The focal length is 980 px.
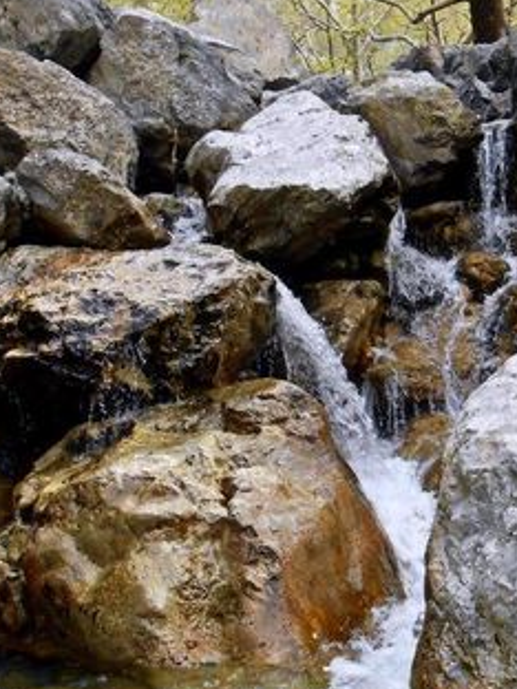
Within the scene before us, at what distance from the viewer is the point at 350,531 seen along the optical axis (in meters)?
6.37

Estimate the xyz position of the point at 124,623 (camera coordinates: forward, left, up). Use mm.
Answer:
(5696, 768, -1619)

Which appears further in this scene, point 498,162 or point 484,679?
point 498,162

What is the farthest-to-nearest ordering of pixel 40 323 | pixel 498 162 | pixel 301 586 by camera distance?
pixel 498 162 > pixel 40 323 > pixel 301 586

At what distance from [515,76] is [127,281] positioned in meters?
6.08

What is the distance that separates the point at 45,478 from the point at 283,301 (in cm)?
286

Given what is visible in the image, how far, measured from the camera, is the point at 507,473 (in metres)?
4.89

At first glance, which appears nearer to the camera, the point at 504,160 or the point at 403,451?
the point at 403,451

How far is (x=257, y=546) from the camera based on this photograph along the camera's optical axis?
19.5 ft

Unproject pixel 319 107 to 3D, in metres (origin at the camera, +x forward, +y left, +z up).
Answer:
(10.89, -0.68, 2.60)

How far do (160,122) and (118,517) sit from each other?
21.3 ft

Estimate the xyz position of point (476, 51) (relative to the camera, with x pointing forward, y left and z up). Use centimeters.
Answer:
(1271, -283, 380)

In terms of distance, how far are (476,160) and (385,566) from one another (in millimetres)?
6062

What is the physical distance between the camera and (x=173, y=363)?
7410 millimetres

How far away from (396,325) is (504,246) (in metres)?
1.71

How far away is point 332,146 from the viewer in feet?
32.7

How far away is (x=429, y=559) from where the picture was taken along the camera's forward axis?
4998 mm

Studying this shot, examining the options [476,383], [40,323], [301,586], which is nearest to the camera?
[301,586]

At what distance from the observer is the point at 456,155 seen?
10.9 m

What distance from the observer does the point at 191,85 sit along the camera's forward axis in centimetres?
1218

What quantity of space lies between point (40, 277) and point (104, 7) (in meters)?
5.76

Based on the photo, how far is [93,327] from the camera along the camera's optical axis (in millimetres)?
7491

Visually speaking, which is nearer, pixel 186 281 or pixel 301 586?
pixel 301 586
